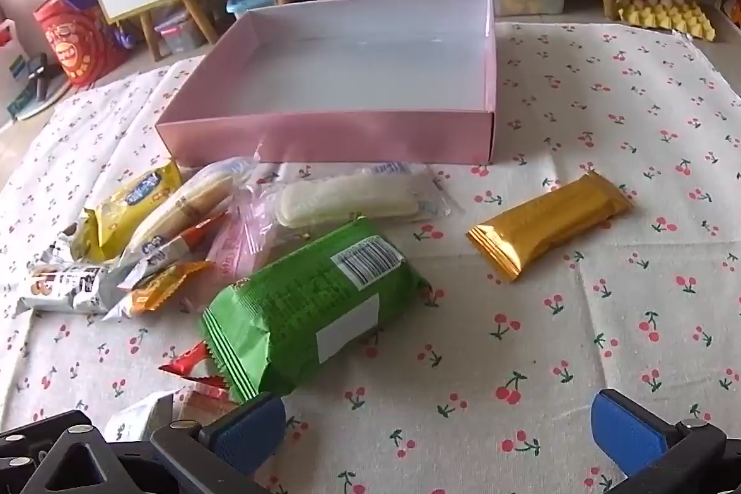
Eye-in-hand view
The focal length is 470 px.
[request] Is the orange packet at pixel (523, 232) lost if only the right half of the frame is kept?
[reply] no
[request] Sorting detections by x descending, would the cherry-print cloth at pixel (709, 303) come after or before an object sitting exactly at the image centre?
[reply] before
